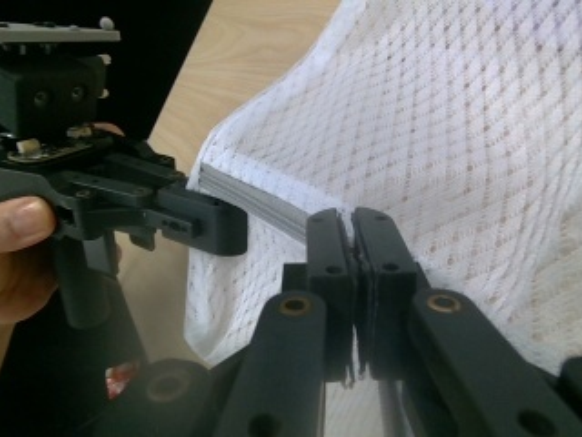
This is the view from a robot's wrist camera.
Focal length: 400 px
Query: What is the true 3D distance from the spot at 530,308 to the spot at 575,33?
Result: 8.5 cm
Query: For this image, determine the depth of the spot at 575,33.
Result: 11.4 cm
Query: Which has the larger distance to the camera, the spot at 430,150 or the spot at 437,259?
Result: The spot at 430,150
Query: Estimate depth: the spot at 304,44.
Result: 25.2 cm
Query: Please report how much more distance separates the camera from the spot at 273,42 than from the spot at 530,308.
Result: 19.3 cm
